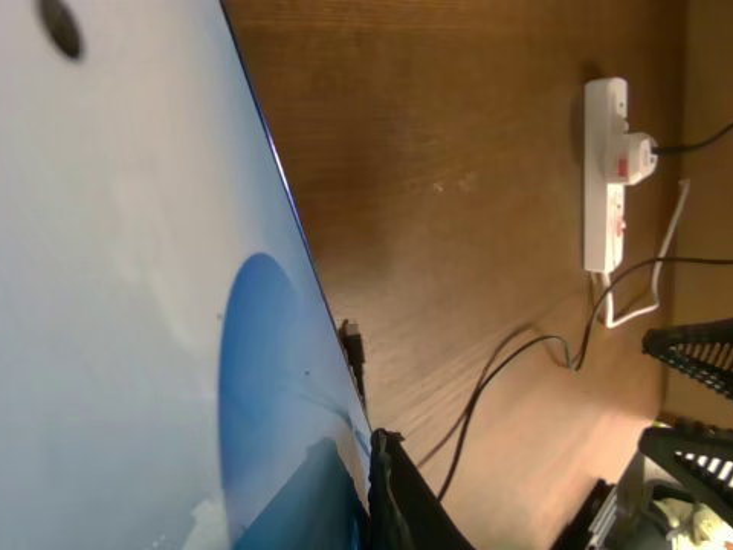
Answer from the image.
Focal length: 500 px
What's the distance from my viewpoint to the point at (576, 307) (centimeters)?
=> 51.0 cm
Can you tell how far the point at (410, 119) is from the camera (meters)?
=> 0.305 m
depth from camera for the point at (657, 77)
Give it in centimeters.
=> 59.4 cm
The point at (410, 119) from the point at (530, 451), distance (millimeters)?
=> 346 mm
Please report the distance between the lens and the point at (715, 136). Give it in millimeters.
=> 705 mm
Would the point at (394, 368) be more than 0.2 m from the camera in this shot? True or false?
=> true
